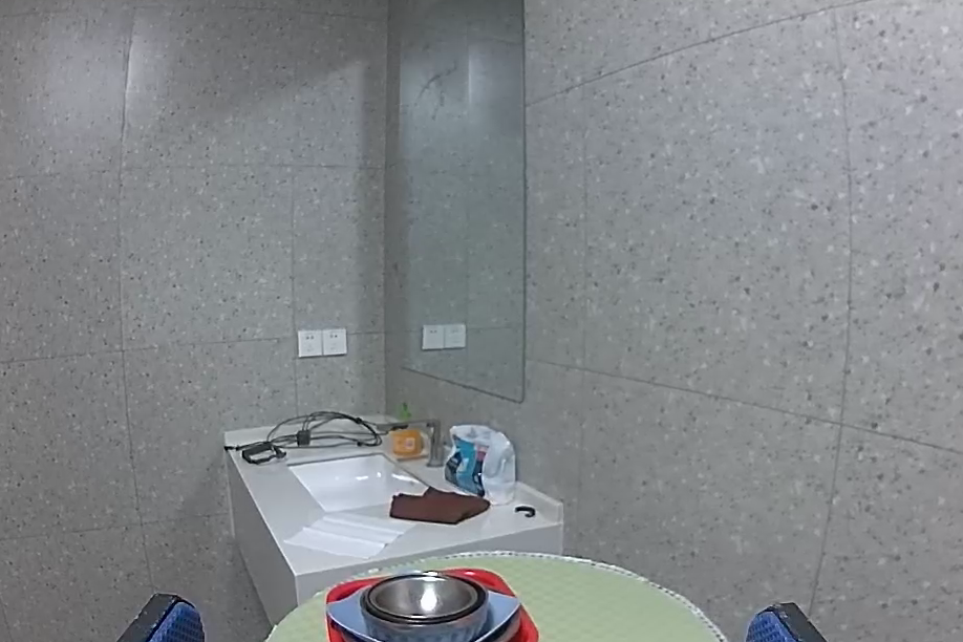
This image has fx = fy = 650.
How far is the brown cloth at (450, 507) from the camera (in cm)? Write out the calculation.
Real size ≈ 22.9 cm
Opposite edges: (391, 500), (484, 511)
Size in pixels = sqrt((484 - 391)^2 + (511 - 500)^2) = 94 px
Distance = focal length * real size / size in pixels = 650 * 22.9 / 94 = 158.4 cm
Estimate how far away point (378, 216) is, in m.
2.276
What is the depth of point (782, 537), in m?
0.884
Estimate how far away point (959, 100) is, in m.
0.533
